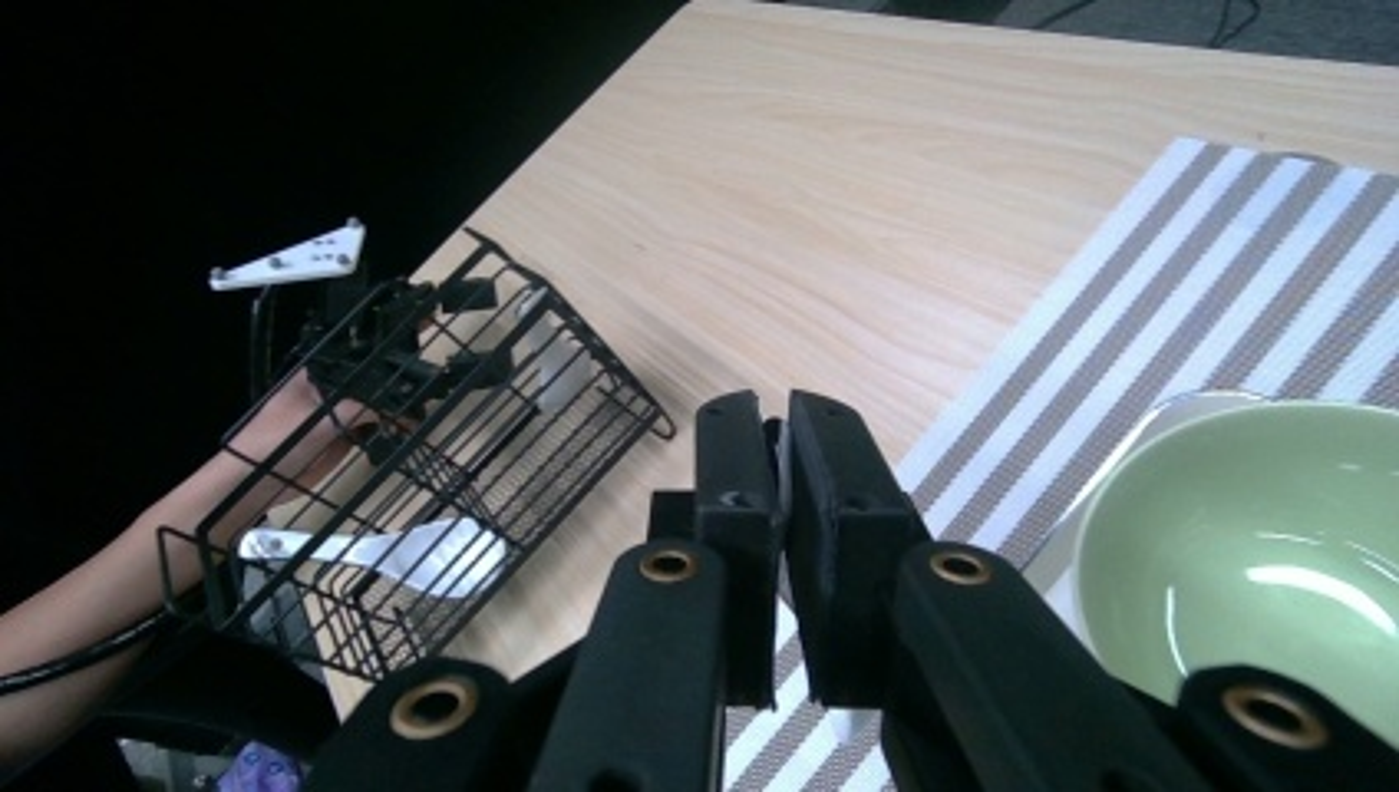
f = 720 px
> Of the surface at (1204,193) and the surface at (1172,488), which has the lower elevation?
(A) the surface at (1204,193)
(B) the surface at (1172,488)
A
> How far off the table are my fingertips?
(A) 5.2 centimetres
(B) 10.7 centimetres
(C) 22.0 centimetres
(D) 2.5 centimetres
C
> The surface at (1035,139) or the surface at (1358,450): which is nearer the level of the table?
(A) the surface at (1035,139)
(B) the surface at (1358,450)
A
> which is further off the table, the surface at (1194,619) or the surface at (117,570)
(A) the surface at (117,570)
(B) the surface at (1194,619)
A
